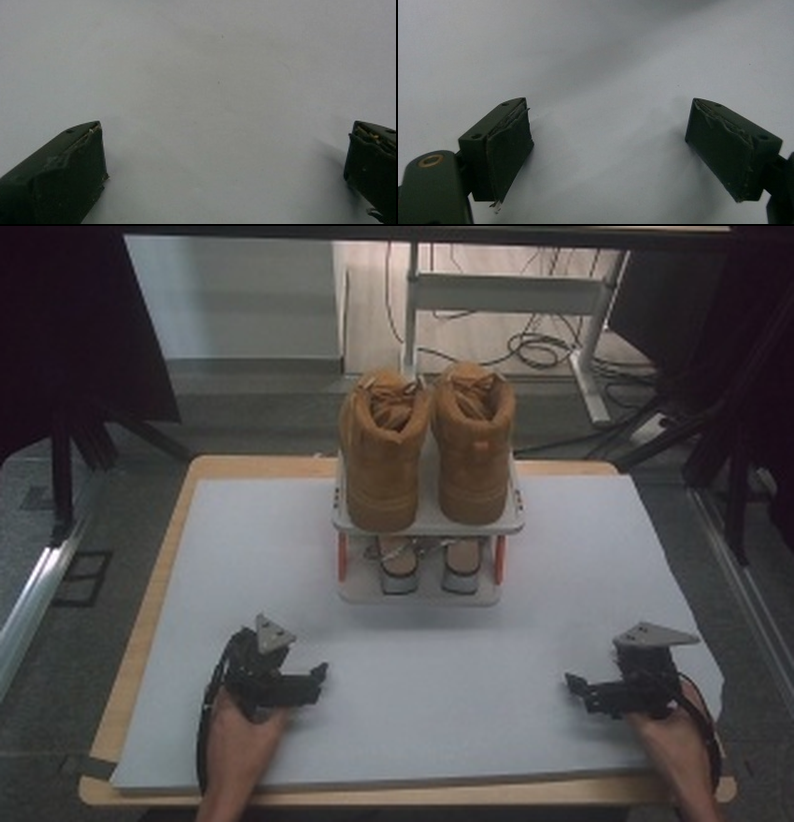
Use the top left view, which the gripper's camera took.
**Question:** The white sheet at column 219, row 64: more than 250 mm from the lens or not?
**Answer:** no

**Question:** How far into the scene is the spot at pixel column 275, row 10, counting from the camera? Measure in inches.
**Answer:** 5.4 in from the camera.

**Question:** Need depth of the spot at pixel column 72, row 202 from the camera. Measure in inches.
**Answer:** It's about 2.7 in away.

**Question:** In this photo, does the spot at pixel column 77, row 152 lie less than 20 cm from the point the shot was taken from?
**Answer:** yes

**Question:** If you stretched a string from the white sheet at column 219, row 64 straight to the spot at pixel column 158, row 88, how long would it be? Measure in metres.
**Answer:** Just about 0.031 m.

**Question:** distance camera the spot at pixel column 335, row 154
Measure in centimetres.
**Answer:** 10.0 cm or so.

